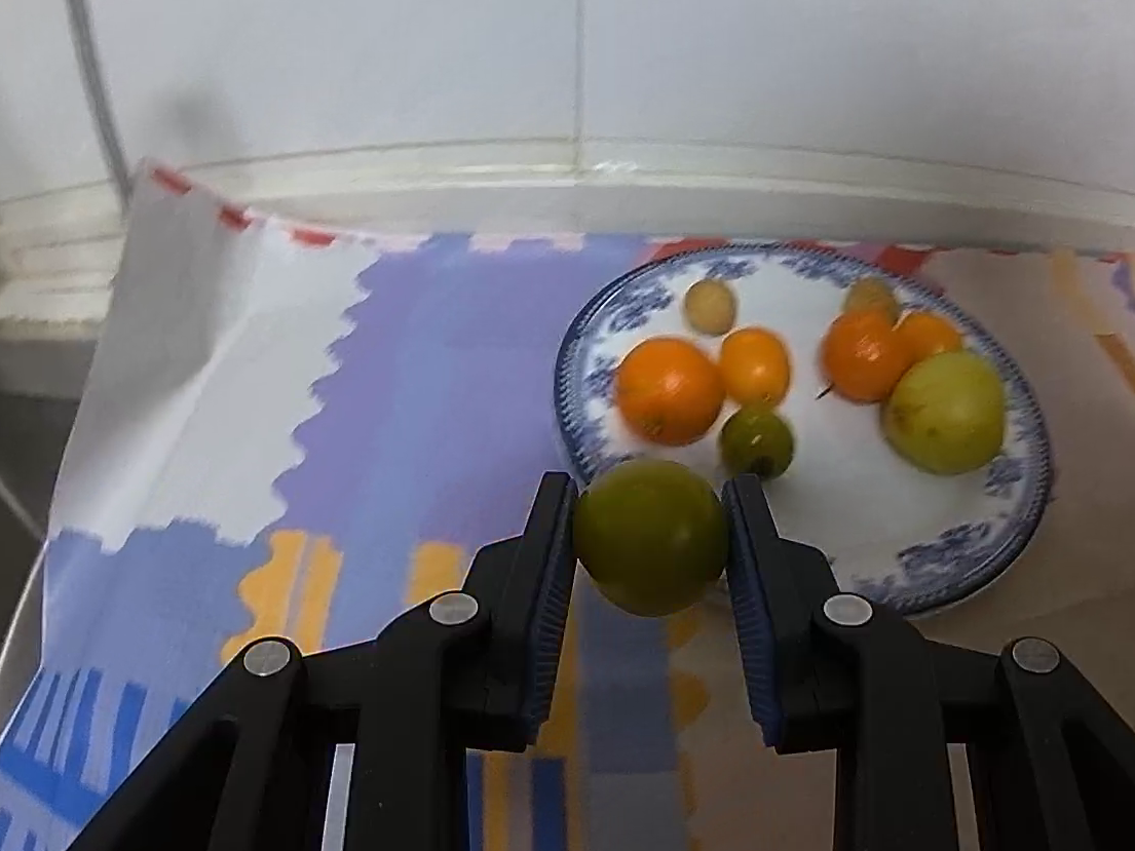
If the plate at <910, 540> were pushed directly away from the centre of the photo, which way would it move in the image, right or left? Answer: Right
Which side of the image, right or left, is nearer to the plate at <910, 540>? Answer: Right
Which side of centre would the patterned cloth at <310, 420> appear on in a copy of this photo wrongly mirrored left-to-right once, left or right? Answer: Right
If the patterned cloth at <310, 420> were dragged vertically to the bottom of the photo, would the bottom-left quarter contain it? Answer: Yes
